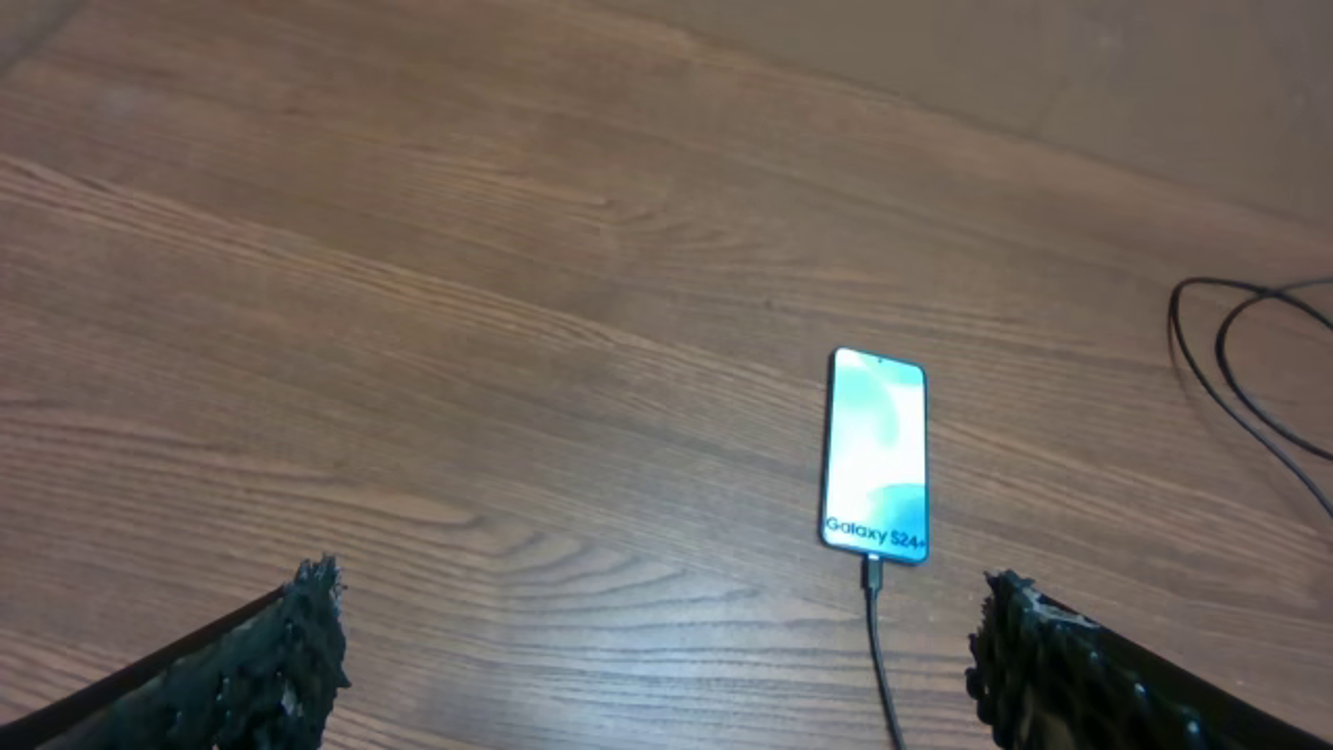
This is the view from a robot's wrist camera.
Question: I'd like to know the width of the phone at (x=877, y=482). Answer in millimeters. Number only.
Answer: 75

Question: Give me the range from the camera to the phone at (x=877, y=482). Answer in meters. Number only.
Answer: 0.476

